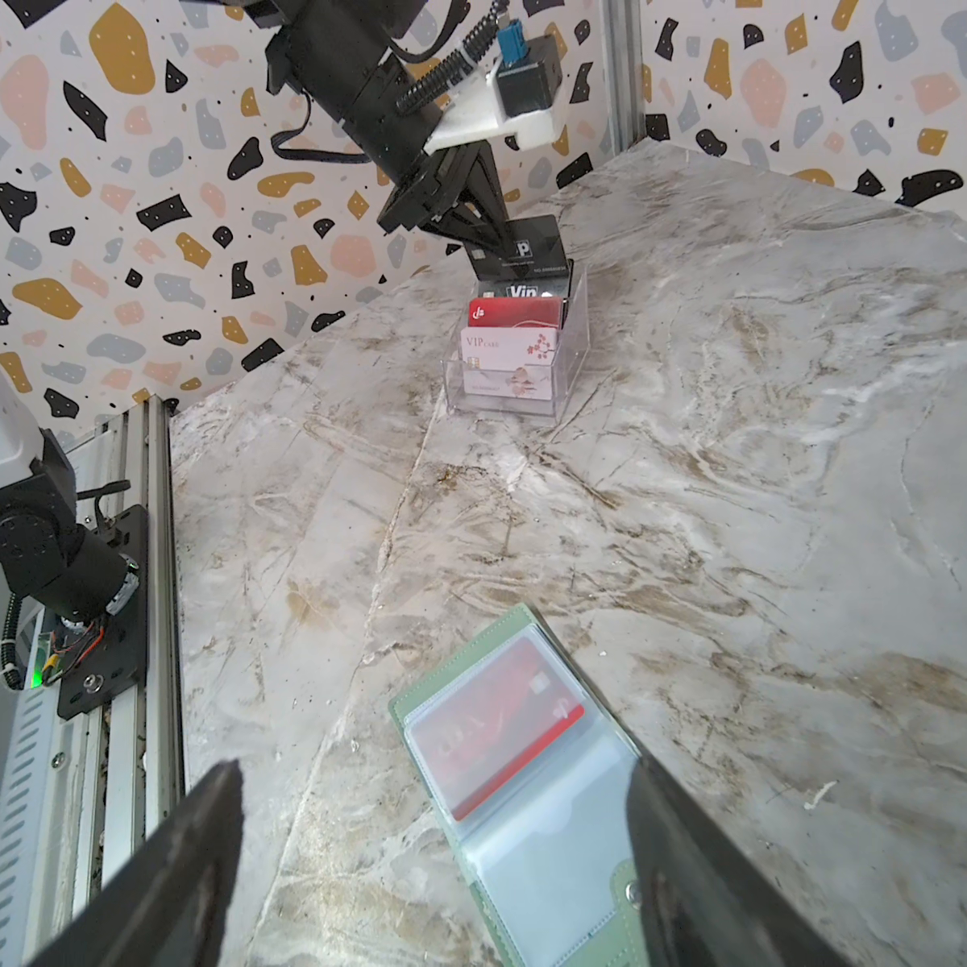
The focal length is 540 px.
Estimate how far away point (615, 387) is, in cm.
44.4
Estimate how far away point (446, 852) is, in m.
0.276
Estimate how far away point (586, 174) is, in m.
0.701
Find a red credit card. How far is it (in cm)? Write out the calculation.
Pixel: (491, 313)
Opposite edges: (469, 312), (562, 312)
Apparent size = 562 − 469 = 93 px
Actual size ≈ 8.2 cm
Distance from the camera = focal length × actual size ÷ apparent size = 540 × 8.2 ÷ 93 = 47.6 cm
